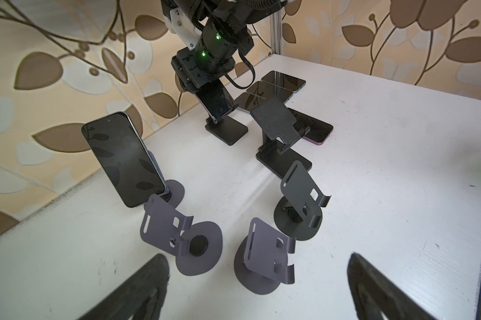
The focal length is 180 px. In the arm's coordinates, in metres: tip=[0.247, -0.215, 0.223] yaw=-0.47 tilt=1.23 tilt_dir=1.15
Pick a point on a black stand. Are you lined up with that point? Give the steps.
Black stand: at (229, 131)
Spot straight below the gripper: (277, 314)
Gap right in the picture ≈ -0.100 m
Gap up in the picture ≈ 0.363 m
Picture right, in the arm's axes = (cos(yaw), sin(yaw)) = (cos(-0.47), sin(-0.47)) = (0.892, -0.453)
Picture up, in the arm's axes = (-sin(yaw), cos(yaw)) = (0.453, 0.892)
Move = gap right × picture right + gap up × picture up = -0.100 × (0.892, -0.453) + 0.363 × (0.453, 0.892) = (0.075, 0.369) m
Goal = tip + move = (0.247, -0.215) + (0.075, 0.369) = (0.322, 0.154) m
Distance to move = √(0.075² + 0.369²) = 0.377 m
Lined up (within 0.02 m)? 0.377 ≥ 0.02, so no
